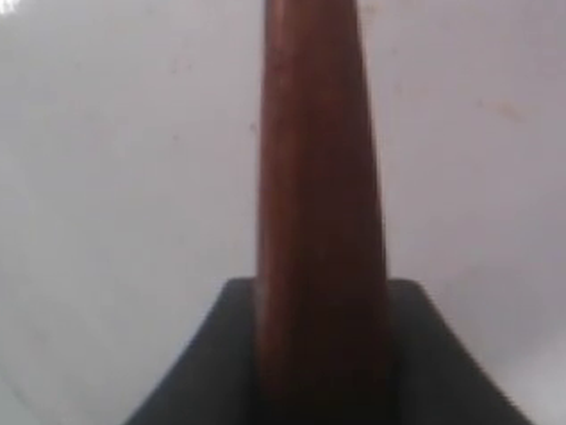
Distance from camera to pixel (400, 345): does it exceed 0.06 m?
Yes

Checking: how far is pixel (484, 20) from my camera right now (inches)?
5.3

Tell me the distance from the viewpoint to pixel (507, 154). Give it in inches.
5.3

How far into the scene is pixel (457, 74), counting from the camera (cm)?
13.6

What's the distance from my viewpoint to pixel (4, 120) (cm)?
15.3

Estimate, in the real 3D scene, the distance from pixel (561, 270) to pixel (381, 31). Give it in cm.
4.6

